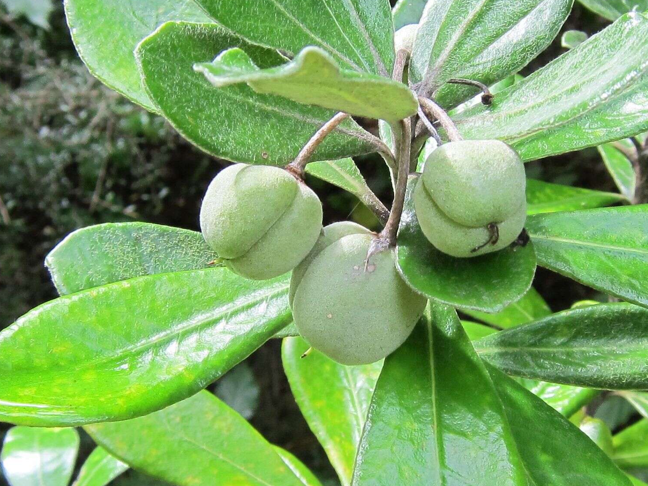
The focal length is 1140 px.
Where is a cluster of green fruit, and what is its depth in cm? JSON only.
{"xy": [350, 252], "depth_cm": 21.6}
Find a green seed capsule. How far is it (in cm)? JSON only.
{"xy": [352, 301], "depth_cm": 21.3}
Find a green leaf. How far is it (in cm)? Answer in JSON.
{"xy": [639, 70], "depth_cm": 19.8}
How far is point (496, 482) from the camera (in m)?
0.211
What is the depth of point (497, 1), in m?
0.232
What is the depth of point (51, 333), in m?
0.218
